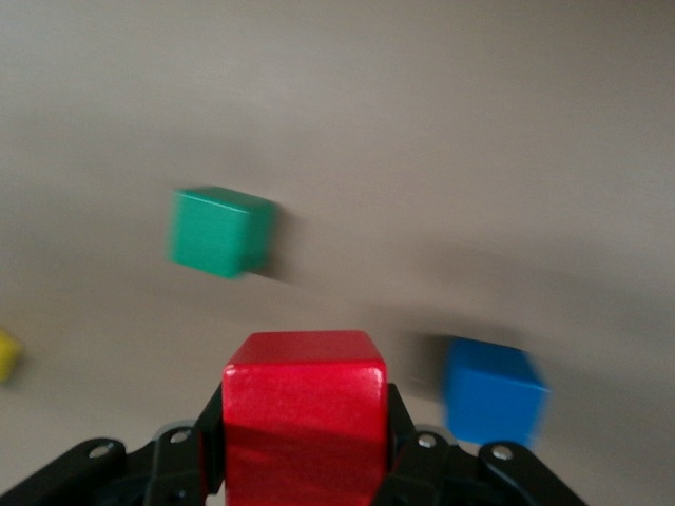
farther from lens, the red block at [304, 411] or the blue cube at [494, 392]	the blue cube
camera range to the surface at [220, 187]	296 mm
the surface at [547, 323] or the surface at [139, 346] nearer camera	the surface at [547, 323]
